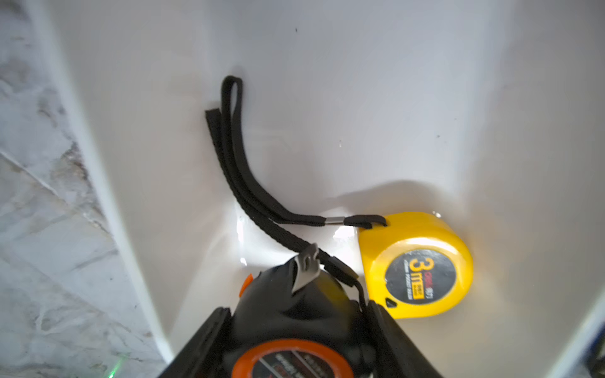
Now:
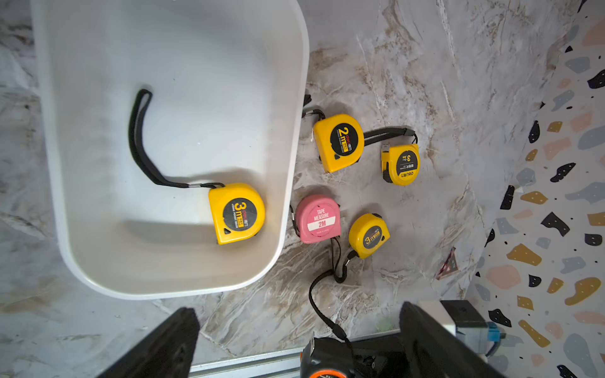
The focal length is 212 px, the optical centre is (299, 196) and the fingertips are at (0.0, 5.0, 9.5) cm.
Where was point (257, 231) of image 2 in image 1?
[453, 306]
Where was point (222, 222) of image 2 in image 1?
[383, 288]
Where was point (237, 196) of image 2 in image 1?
[415, 247]
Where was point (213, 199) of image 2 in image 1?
[368, 250]
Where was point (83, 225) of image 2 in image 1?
[179, 299]
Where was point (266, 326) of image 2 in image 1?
out of view
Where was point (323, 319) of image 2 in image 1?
out of view
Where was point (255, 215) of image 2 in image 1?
[451, 281]
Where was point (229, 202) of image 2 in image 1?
[400, 257]
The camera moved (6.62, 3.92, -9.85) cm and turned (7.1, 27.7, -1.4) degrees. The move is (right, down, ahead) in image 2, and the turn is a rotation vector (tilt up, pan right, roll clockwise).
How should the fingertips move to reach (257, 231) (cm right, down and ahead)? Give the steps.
Same point in image 1: (453, 306)
Lens distortion: small
Corrected for the turn = (453, 306) rotated by (-7.1, -27.7, 1.4) degrees = (332, 319)
Shift in y = 319 - 231 = 88 px
Pixels from centre = 319 - 196 = 123 px
Depth = (focal length * move down - pixels from centre * move ahead) / shift = (212 * 3.92 - 123 * (-9.85)) / 88 = (831.04 - (-1211.55)) / 88 = 2042.59 / 88 = 23.2 cm
Right of the camera ≈ -4.5 cm
Down from the camera ≈ 3.7 cm
From the fingertips = (right, down, depth) - fingertips = (-4.5, 3.7, 23.2) - (0.0, 5.0, 9.5) = (-4.5, -1.3, 13.7) cm
Between the fingers? no
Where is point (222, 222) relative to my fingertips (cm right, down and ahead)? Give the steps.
Same point in image 1: (383, 288)
Lens distortion: small
Corrected for the turn = (383, 288) rotated by (-7.1, -27.7, 1.4) degrees = (275, 315)
Shift in y = 315 - 222 = 93 px
Pixels from centre = 315 - 196 = 119 px
Depth = (focal length * move down - pixels from centre * move ahead) / shift = (212 * 3.92 - 119 * (-9.85)) / 93 = (831.04 - (-1172.15)) / 93 = 2003.19 / 93 = 21.5 cm
Right of the camera ≈ -7.7 cm
Down from the camera ≈ 2.5 cm
From the fingertips = (right, down, depth) - fingertips = (-7.7, 2.5, 21.5) - (0.0, 5.0, 9.5) = (-7.7, -2.5, 12.0) cm
Between the fingers? no
